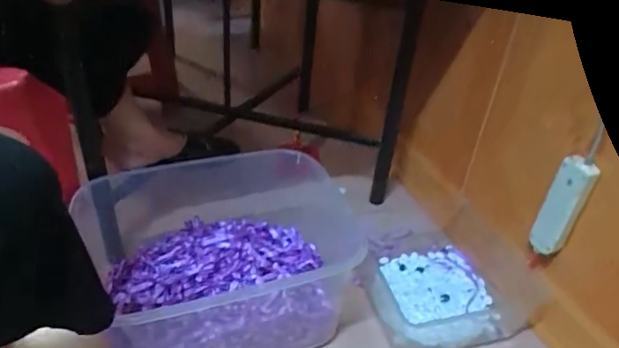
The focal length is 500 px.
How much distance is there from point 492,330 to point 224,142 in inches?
33.58

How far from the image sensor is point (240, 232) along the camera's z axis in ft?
3.375

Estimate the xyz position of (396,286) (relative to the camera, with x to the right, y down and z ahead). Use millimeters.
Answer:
(193, 249, 1109)

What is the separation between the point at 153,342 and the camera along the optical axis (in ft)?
2.782

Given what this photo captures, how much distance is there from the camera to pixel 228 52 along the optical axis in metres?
1.145

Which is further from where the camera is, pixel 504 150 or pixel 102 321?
pixel 504 150

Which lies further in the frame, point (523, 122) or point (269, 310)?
point (523, 122)

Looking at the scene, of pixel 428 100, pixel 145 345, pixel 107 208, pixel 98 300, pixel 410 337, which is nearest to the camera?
pixel 98 300

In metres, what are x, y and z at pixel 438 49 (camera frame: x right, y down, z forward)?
(0.272, -0.263, 1.055)

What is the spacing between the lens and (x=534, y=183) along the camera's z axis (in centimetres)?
111.7

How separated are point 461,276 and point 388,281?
6.44 inches

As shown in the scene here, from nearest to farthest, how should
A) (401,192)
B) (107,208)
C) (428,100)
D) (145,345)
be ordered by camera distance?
(145,345) → (107,208) → (428,100) → (401,192)

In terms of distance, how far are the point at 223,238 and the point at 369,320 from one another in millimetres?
342

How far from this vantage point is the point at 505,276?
107.6 cm

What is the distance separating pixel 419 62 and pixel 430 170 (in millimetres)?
298

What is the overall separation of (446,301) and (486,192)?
277mm

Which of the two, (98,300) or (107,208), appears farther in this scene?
(107,208)

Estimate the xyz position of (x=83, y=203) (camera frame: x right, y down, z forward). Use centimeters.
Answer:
(-43.8, 5.7, 97.0)

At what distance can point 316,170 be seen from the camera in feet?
4.084

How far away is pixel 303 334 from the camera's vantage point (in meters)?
0.927

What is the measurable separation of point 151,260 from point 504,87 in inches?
29.93

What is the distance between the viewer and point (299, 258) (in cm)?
103.4

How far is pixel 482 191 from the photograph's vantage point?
3.820 ft
